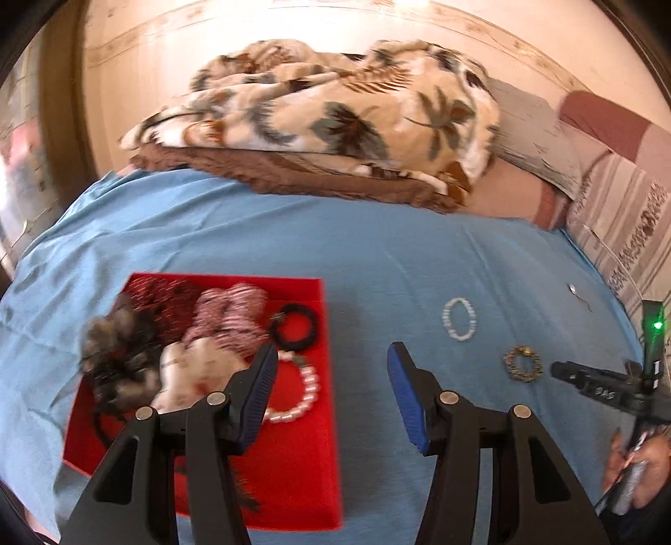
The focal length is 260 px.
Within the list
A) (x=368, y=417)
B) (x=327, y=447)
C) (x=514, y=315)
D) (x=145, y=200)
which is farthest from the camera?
(x=145, y=200)

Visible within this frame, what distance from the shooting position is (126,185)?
1.324 ft

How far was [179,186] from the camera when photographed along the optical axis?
17.41 inches

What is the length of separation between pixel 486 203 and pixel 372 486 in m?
0.620

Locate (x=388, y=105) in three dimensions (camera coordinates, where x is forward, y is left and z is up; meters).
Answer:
(0.381, -0.100, 0.317)

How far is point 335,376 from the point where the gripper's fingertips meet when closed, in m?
0.117

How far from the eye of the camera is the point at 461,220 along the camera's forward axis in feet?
1.622

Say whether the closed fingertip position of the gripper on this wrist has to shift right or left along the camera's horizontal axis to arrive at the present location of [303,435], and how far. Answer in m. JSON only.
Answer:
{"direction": "left", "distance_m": 0.024}

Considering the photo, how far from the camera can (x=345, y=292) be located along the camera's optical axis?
0.312 metres

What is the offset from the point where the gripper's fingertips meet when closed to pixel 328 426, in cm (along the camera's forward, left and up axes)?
(5.0, 0.4, -8.1)

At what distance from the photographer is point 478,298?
32.8 cm

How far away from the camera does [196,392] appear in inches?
6.36

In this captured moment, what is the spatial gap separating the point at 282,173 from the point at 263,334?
359 mm

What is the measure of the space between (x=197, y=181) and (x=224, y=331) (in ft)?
1.256

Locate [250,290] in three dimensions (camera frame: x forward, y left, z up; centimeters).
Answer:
(25.1, 8.4, -1.0)

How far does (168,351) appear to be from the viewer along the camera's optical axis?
6.37 inches

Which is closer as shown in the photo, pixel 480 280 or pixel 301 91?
pixel 480 280

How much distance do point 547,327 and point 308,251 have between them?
1.287 ft

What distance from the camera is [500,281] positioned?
0.360 m

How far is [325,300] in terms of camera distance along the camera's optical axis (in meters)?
0.299

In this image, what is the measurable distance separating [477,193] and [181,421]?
0.651m

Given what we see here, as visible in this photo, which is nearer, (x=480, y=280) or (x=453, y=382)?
(x=453, y=382)

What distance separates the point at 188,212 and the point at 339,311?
0.327m

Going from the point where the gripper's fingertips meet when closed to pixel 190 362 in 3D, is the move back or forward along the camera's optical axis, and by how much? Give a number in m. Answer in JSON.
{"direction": "forward", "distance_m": 0.037}

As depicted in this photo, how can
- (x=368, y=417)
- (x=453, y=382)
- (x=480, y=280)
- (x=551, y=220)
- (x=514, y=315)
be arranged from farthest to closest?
1. (x=551, y=220)
2. (x=480, y=280)
3. (x=514, y=315)
4. (x=453, y=382)
5. (x=368, y=417)

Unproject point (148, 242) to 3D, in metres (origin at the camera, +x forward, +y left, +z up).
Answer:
(0.330, 0.295, 0.062)
